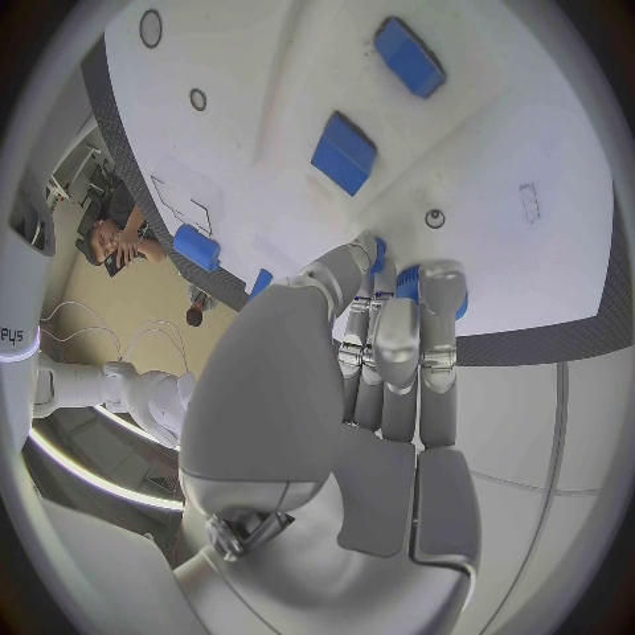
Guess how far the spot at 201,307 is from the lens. 189.9 centimeters.
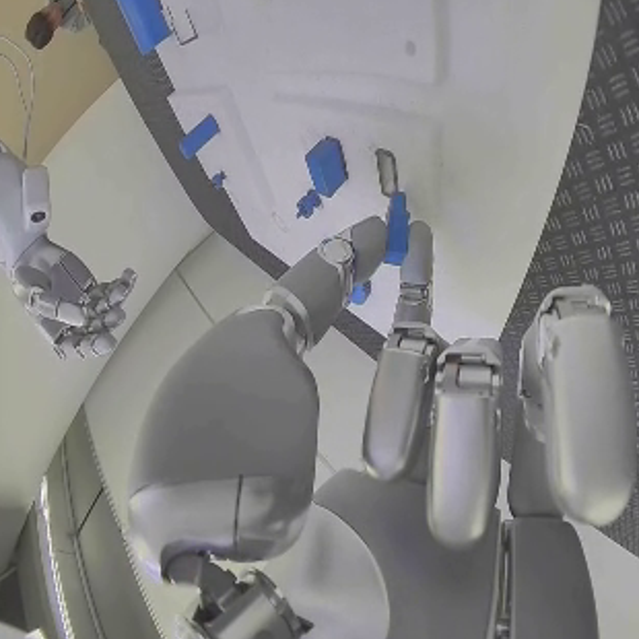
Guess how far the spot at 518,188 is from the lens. 8.5 centimeters.
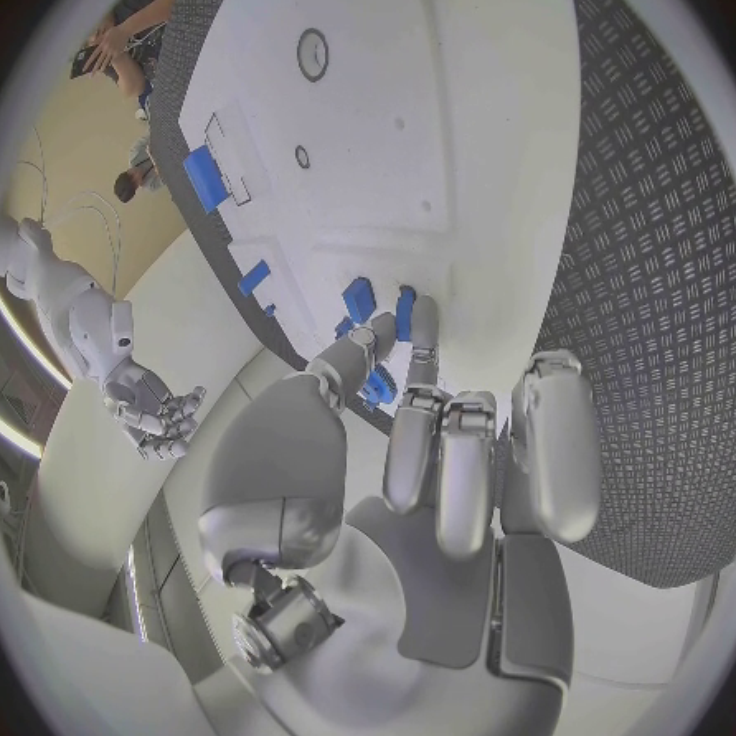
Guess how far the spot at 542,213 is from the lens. 6.1 centimeters.
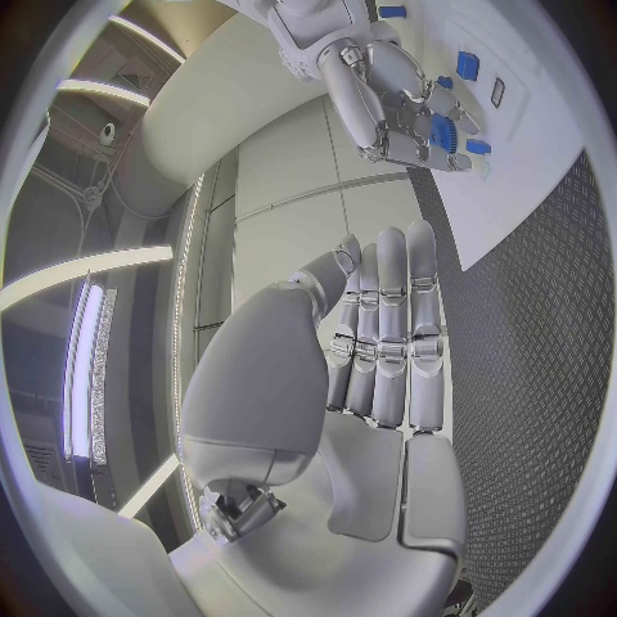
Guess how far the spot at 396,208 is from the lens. 92.4 centimeters.
